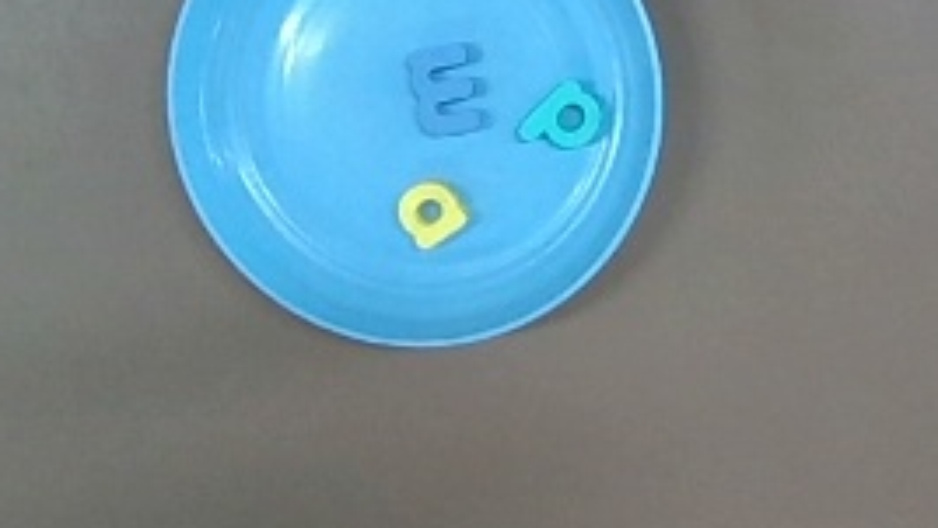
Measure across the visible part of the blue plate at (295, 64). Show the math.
True size ~ 19.8 cm
Opposite edges: (166, 99), (663, 99)
Size in pixels = 663 - 166 = 497 px
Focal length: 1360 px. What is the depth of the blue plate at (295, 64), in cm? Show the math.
Depth = focal length * true size / size in pixels = 1360 * 19.8 / 497 = 54.2 cm
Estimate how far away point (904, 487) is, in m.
0.58
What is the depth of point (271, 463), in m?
0.58
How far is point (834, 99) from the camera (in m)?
0.56
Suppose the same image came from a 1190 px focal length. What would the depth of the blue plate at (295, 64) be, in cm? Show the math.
Depth = focal length * true size / size in pixels = 1190 * 19.8 / 497 = 47.4 cm
